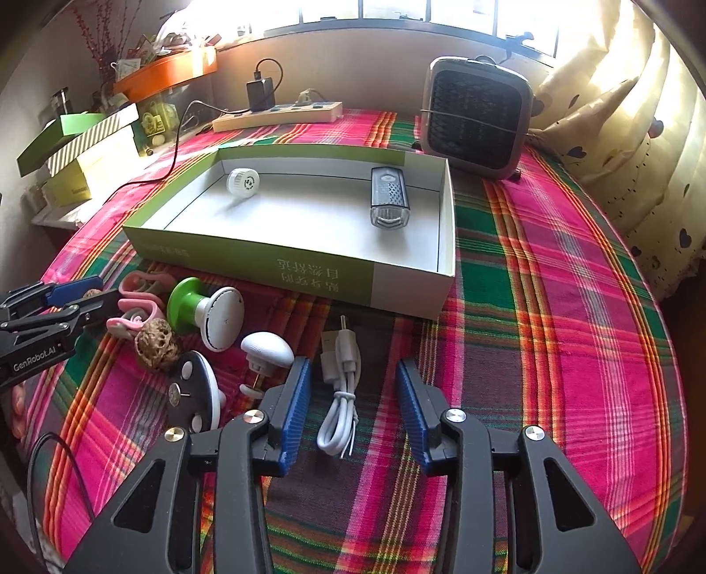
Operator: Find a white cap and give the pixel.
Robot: [243, 181]
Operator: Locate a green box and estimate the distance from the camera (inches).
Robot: [309, 265], 5.3 in
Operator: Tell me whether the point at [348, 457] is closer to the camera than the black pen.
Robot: Not found.
